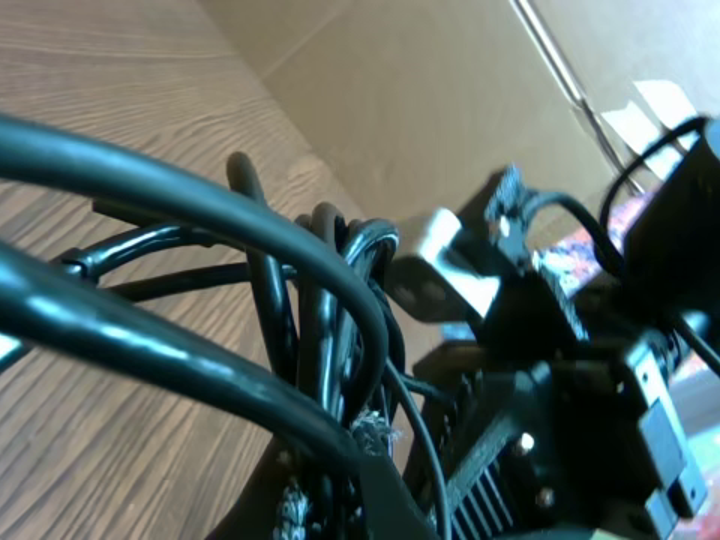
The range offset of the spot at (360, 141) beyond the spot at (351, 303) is 83.6 cm.
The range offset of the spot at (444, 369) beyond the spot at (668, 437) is 4.5 cm.
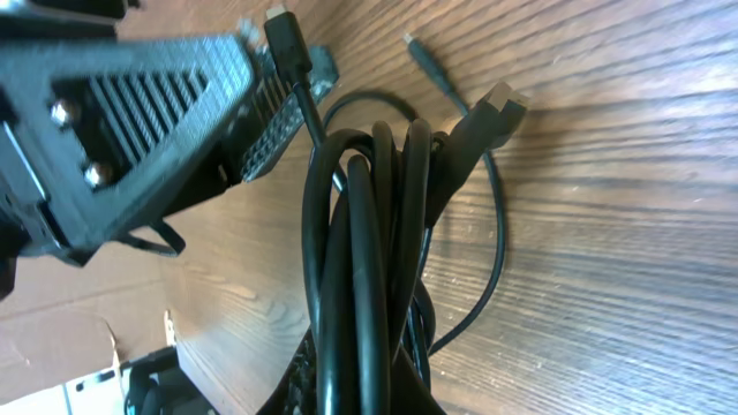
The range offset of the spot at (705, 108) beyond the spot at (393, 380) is 6.4 cm.
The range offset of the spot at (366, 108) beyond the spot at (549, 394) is 6.5 cm.
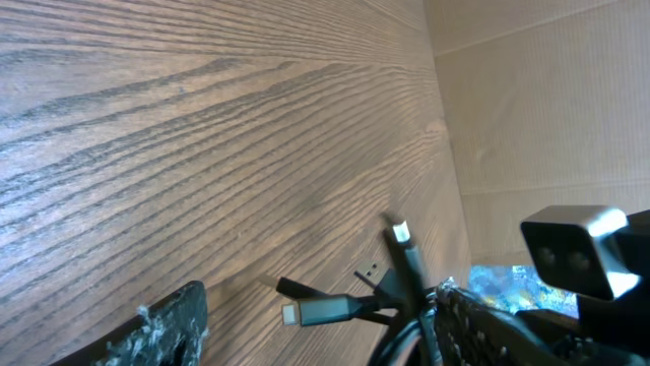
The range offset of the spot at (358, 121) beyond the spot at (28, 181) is 26.0 cm.
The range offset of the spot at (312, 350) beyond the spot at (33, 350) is 13.5 cm.
